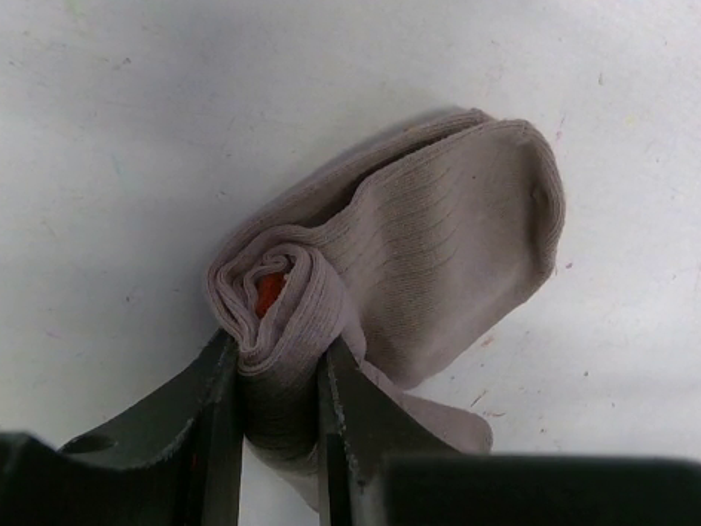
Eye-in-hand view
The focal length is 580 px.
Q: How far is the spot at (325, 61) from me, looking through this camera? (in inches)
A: 5 in
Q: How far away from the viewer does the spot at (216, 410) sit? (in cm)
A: 10 cm
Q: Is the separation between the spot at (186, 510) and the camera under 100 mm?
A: yes
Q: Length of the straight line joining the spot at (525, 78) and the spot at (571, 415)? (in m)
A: 0.17 m
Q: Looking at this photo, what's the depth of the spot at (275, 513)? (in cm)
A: 20 cm
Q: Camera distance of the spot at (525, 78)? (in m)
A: 0.17 m
